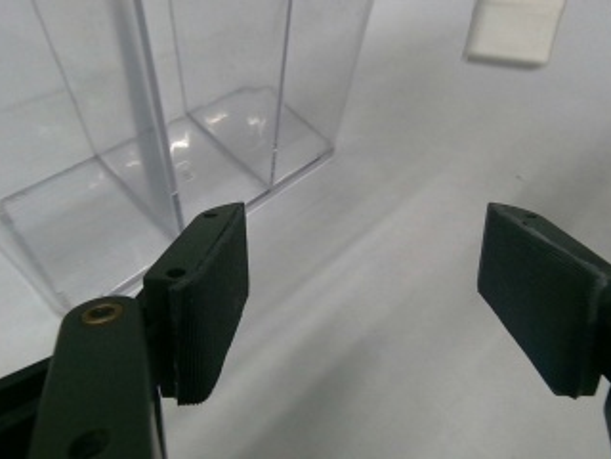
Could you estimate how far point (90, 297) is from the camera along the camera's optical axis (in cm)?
14.0

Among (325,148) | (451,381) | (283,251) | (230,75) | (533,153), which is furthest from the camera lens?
(533,153)

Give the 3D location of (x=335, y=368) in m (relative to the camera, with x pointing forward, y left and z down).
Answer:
(0.138, -0.010, 0.046)

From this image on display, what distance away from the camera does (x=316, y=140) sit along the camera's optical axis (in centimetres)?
17.7

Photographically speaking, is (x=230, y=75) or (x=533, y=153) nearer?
(x=230, y=75)

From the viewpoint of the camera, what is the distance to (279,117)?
0.480 feet

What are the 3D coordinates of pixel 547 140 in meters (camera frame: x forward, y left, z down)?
(0.223, -0.136, -0.050)

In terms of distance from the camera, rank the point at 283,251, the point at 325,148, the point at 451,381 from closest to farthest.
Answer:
the point at 451,381 < the point at 283,251 < the point at 325,148

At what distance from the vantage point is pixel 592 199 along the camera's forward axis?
0.20m

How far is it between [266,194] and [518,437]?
0.419 ft

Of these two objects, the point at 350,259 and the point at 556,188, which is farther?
the point at 556,188

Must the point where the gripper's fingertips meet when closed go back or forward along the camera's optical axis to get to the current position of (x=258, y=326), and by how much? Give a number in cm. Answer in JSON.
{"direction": "forward", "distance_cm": 3.2}

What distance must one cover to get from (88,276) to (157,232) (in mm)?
26

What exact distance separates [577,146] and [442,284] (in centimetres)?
13.8

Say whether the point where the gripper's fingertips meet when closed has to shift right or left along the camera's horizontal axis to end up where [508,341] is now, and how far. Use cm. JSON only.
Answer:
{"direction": "right", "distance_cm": 5.8}

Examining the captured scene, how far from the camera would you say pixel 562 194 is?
20.0cm

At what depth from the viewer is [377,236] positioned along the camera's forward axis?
170mm

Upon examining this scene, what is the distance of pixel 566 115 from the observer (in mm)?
241

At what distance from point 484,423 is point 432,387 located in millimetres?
20

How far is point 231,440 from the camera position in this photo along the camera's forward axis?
0.402 feet

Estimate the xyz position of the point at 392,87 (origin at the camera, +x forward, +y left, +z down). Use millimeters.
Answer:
(229, -49, -80)

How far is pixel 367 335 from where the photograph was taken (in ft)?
0.48

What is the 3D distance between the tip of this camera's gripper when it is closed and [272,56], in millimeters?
60

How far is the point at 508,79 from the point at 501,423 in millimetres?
210

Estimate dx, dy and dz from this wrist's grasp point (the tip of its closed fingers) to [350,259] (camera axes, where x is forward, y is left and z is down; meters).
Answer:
(0.052, 0.001, 0.010)

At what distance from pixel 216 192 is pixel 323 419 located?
3.35 inches

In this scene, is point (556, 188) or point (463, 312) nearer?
point (463, 312)
